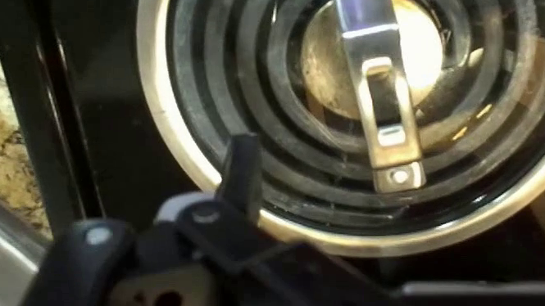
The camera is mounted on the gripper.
Input: what's the real distance the spot at pixel (296, 247) to the spot at pixel (221, 73)
Tell me briefly.
Output: That's roughly 14.0 centimetres.
Input: Find the depth of the spot at pixel (411, 146). Tell me briefly.
Output: Its depth is about 19.3 centimetres.
Input: Work out how far the spot at pixel (106, 28) is from the camera's viewpoint. Tell me briefly.
Output: Somewhere near 23.6 centimetres.
Input: I want to know how far the spot at pixel (221, 73) is from the camera. Tell me briefly.
Output: Roughly 23.1 centimetres from the viewpoint.
